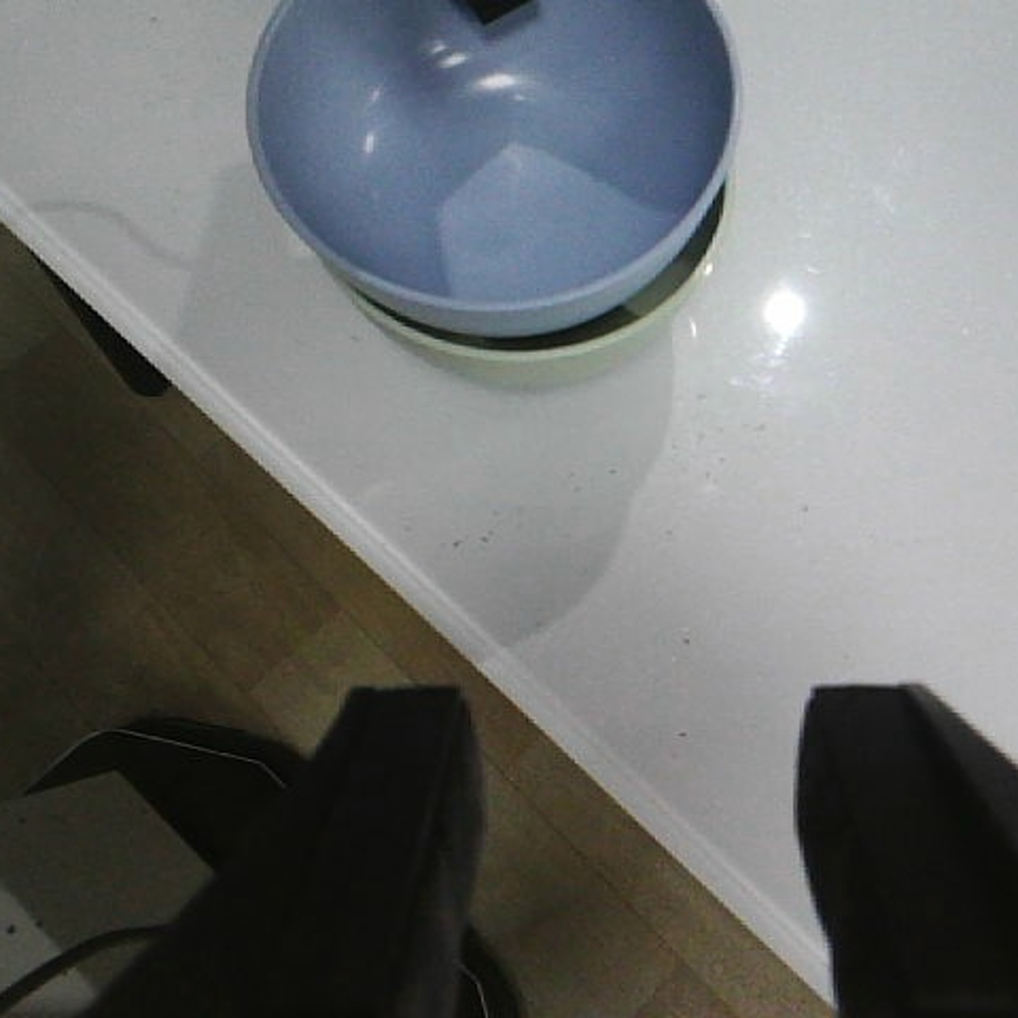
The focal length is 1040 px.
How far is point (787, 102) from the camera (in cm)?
41.8
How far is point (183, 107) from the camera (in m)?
0.402
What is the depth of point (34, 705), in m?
1.084
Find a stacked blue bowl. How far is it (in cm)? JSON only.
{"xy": [497, 149], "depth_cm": 36.9}
